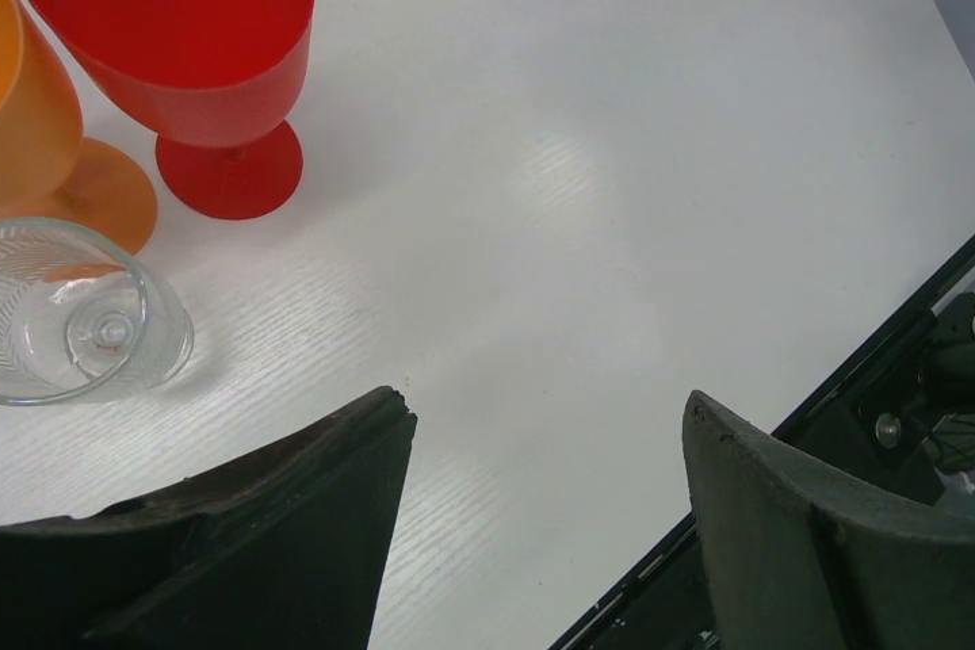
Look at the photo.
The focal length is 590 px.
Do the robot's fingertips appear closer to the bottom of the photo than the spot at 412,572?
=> no
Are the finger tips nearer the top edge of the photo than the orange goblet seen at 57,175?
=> no
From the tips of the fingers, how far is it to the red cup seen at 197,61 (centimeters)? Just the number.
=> 15.8
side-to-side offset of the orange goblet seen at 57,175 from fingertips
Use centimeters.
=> 18.4 left
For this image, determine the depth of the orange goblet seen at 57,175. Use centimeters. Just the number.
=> 21.6
